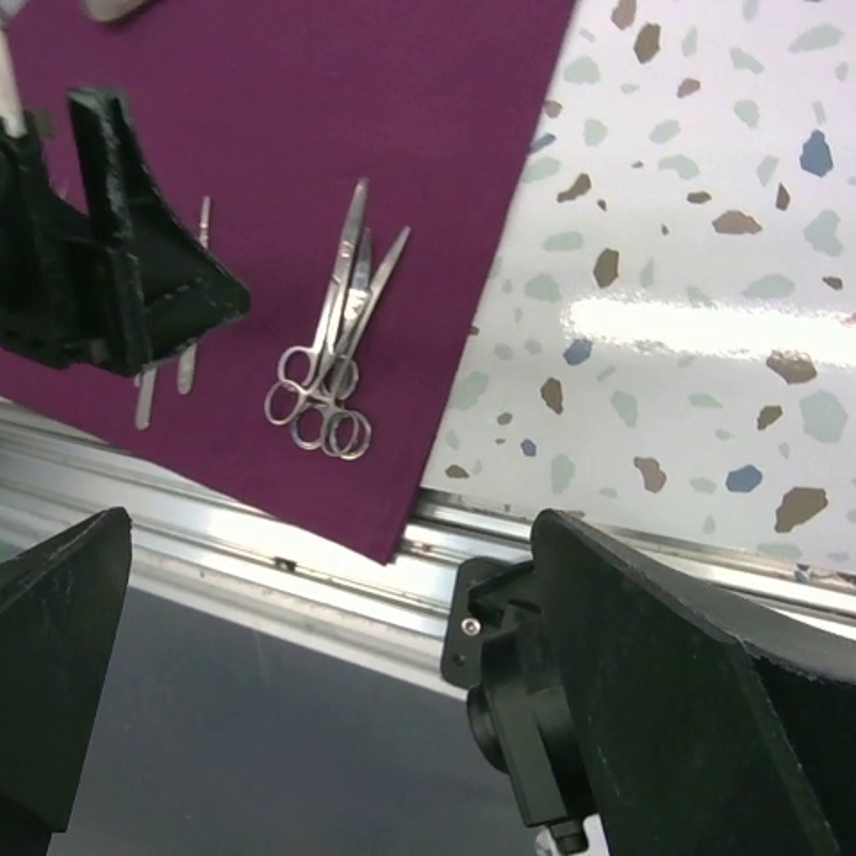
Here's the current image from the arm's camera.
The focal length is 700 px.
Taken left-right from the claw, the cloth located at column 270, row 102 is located 4 cm left.
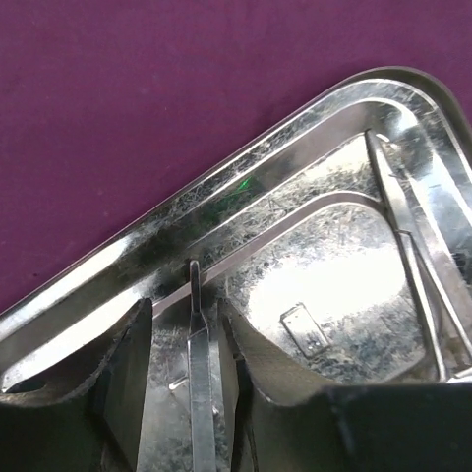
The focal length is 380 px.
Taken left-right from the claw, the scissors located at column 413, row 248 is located 10 cm right.
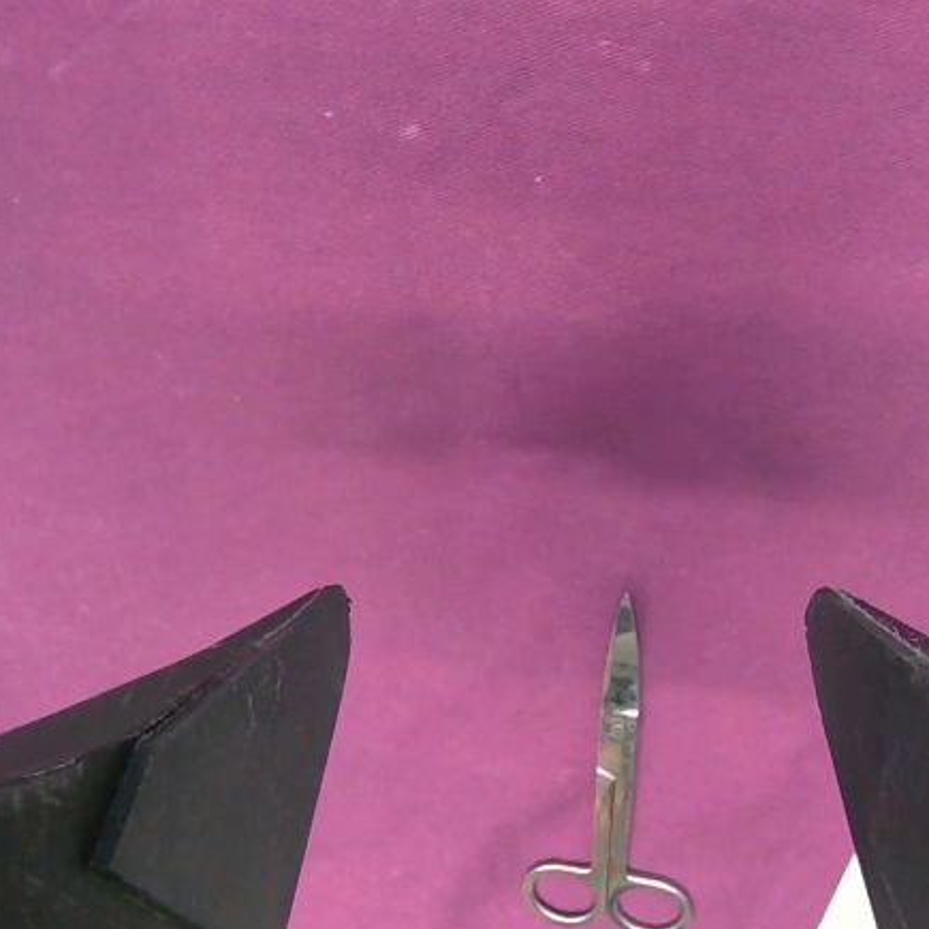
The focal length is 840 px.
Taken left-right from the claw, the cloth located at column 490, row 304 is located 2 cm left.
